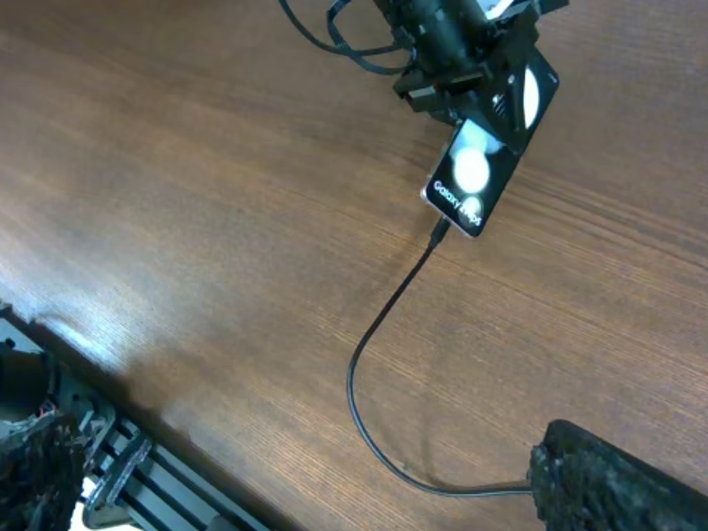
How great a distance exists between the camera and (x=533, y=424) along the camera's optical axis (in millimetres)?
362

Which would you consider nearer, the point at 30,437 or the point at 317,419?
the point at 30,437

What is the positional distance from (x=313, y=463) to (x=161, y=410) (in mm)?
151

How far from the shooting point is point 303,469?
38.3 cm

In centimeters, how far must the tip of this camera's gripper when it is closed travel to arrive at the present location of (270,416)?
32.8

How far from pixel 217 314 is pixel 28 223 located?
0.290 metres

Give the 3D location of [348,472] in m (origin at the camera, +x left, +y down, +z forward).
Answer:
(0.005, 0.162, 0.375)

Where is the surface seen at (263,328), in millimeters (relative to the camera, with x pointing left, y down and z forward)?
(83, 57, 431)

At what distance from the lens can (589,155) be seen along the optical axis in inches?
16.67

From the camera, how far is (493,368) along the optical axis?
0.381 meters

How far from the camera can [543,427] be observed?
14.18 inches

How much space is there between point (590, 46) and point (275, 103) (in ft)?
1.023

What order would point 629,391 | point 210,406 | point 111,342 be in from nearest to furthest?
point 629,391 → point 210,406 → point 111,342

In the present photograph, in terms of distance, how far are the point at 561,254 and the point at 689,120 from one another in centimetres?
15.8

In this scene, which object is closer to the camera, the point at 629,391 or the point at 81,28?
the point at 629,391

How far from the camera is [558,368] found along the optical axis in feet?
1.219

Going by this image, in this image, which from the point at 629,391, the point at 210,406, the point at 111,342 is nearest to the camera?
the point at 629,391

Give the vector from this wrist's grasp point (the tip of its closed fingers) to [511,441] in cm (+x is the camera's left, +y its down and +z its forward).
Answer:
(-12.3, 9.5, 26.6)

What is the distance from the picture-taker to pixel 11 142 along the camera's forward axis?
1.944ft

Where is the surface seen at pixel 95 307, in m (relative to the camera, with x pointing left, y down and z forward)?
(0.270, 0.044, 0.477)

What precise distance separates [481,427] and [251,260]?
0.816 ft

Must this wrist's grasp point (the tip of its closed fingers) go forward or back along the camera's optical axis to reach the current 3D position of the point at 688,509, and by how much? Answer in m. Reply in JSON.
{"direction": "back", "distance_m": 0.031}

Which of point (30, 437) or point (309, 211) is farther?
point (309, 211)

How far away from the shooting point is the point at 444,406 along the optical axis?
378 millimetres

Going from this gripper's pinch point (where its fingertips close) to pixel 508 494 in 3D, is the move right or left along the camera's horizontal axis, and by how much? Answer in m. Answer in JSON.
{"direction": "right", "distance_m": 0.117}

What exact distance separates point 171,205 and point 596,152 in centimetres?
41.0

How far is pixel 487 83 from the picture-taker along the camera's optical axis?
1.097ft
